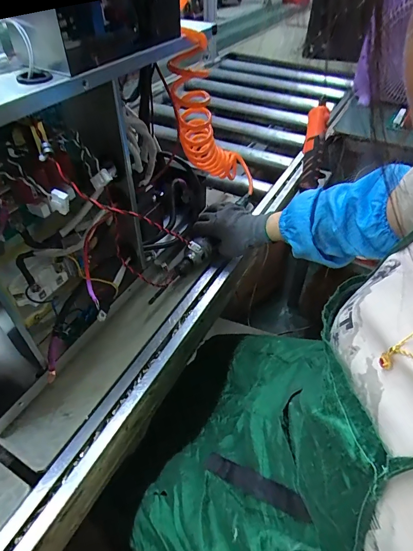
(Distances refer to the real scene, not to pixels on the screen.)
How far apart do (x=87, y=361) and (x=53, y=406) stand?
6.8cm

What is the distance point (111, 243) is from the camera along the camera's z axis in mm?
518

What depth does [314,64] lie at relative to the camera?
1400mm

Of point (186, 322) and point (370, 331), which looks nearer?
point (370, 331)

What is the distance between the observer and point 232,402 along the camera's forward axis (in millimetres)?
603

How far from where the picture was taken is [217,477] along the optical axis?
0.471 metres

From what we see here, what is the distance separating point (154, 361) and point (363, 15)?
63.49 inches

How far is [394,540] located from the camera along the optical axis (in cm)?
18.3

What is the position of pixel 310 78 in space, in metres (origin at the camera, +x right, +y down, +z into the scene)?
(0.376, -0.710, 1.250)

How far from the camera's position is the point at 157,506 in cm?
46.1

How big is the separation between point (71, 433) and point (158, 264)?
0.284 meters

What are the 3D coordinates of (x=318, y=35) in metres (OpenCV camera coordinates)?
(0.458, -0.981, 1.414)

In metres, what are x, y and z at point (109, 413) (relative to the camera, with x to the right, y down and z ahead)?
(-0.122, 0.173, 0.434)

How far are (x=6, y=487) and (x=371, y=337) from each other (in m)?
0.401

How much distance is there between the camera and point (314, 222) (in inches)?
19.29

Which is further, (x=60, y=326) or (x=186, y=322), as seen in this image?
(x=186, y=322)

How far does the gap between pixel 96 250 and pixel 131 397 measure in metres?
0.215

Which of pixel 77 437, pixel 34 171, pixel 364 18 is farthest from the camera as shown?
pixel 364 18

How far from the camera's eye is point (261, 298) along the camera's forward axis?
139.6 centimetres

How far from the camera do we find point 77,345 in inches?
18.68

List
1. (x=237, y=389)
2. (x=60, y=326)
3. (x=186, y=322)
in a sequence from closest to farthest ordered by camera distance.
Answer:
(x=60, y=326) < (x=186, y=322) < (x=237, y=389)

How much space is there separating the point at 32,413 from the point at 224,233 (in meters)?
0.378

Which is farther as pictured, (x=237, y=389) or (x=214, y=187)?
(x=214, y=187)
